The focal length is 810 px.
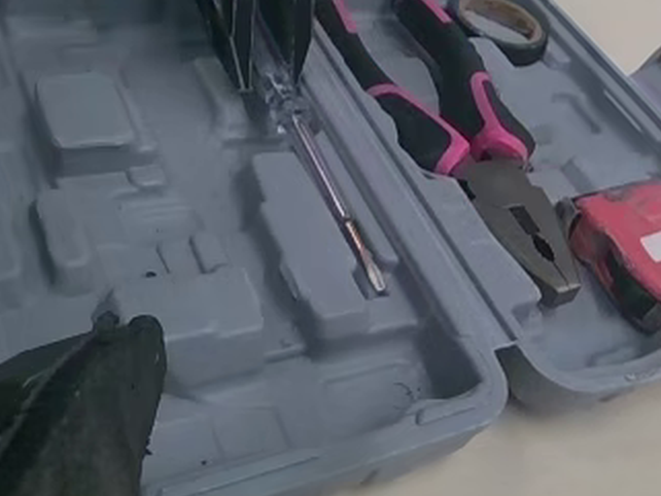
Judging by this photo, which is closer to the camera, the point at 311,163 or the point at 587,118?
the point at 311,163

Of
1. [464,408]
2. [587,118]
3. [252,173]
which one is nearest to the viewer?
[464,408]

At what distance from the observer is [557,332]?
0.239 m

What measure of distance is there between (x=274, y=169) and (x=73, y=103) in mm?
62

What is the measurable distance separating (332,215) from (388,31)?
12.0 centimetres

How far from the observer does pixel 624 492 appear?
22.0 centimetres

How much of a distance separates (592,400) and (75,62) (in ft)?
0.633

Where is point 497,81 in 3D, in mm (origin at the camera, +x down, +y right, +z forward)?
(-66, 66, 321)

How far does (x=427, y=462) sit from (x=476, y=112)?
0.135 meters

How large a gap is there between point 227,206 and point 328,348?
2.17 inches

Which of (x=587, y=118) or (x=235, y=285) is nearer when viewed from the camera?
(x=235, y=285)

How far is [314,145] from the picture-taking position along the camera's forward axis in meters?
0.262

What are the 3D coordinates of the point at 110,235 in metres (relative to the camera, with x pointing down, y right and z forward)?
(-0.003, -0.059, 0.225)

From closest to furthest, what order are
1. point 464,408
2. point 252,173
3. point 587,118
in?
point 464,408 < point 252,173 < point 587,118

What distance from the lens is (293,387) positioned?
0.683ft

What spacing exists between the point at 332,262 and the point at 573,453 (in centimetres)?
8.7

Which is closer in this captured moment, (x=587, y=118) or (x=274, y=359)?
(x=274, y=359)

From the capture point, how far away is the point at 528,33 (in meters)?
0.352

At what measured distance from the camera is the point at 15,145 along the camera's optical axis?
240 mm

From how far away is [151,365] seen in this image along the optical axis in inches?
3.86

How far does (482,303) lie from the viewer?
0.228 m

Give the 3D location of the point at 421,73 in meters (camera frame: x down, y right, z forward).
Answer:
(-0.068, 0.035, 0.315)

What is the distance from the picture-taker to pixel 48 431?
2.63 inches
